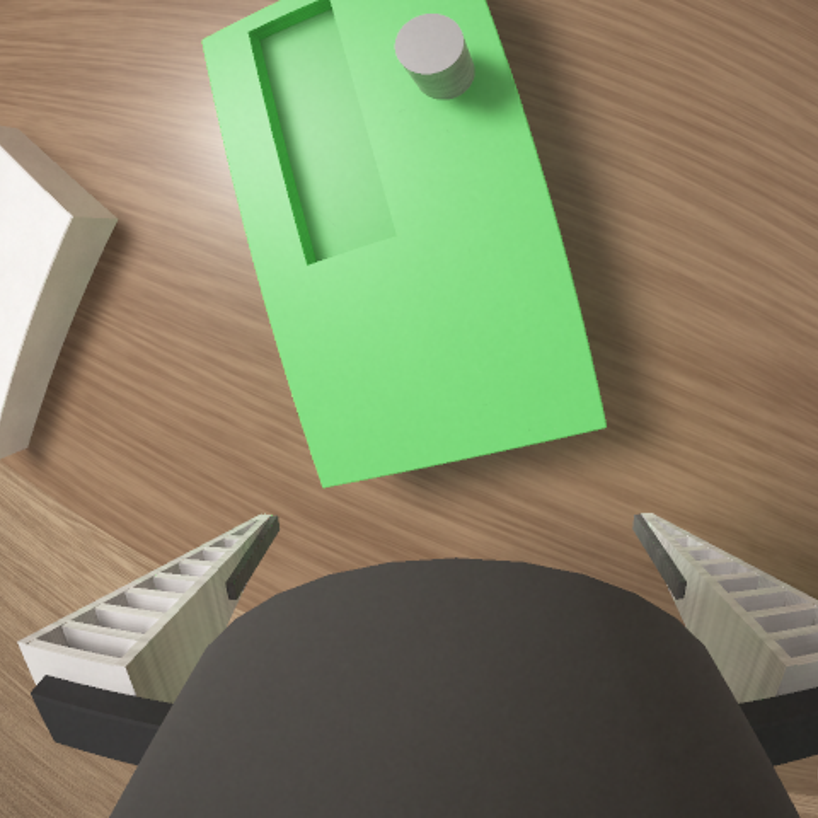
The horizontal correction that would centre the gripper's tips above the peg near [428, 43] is 13.1 cm.
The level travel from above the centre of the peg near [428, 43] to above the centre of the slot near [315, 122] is 4.7 cm.
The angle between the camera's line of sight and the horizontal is 71 degrees.
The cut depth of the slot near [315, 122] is 1.0 cm.
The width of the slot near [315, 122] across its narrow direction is 3.3 cm.
